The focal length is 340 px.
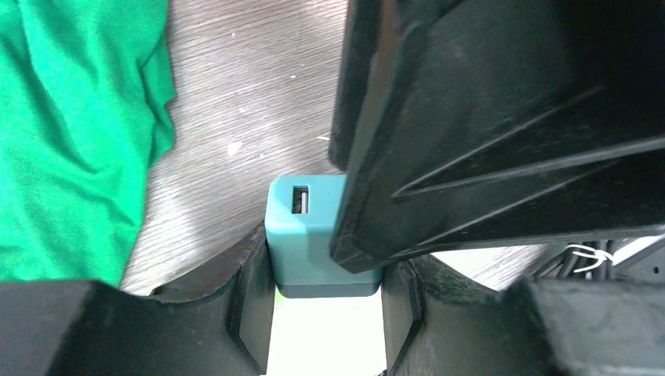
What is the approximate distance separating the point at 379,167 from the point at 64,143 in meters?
0.200

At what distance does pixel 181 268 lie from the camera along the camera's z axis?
8.86 inches

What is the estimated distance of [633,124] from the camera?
0.051m

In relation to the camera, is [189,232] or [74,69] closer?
[74,69]

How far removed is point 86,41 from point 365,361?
26.8cm

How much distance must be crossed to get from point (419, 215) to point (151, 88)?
0.195 meters

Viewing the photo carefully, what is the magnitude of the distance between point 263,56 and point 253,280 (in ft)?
0.629

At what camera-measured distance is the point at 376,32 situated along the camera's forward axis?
3.75 inches

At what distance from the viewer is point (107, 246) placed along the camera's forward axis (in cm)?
20.2

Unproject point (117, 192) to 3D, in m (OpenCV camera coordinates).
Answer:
(-0.130, 0.001, 0.203)

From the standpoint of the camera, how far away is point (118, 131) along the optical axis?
0.185 metres

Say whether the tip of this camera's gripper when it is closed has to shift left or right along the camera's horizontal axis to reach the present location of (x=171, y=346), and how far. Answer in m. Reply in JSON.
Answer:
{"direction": "left", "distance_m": 0.024}

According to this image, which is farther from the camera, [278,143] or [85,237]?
[278,143]

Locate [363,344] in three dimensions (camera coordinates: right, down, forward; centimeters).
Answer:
(2.3, 11.2, 24.6)

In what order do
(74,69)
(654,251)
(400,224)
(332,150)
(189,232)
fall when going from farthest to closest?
(654,251), (189,232), (74,69), (332,150), (400,224)

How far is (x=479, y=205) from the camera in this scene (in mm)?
79

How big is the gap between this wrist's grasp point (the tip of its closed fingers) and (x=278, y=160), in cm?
10.7

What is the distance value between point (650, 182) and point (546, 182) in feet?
0.055

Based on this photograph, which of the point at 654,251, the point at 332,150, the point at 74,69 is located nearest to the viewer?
the point at 332,150

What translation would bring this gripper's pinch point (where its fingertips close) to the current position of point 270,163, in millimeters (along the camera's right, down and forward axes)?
(-42, -37, 91)

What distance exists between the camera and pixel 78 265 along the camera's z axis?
0.637 feet

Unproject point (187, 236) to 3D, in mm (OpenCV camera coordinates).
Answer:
(-97, 31, 227)

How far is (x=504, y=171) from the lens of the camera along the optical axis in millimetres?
62

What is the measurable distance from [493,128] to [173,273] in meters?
0.221

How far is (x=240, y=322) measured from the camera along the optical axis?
0.279 feet

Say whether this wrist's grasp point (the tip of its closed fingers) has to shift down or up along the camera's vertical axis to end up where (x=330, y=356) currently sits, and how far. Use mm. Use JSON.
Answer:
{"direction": "down", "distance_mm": 101}

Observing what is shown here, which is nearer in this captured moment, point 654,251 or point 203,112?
point 203,112
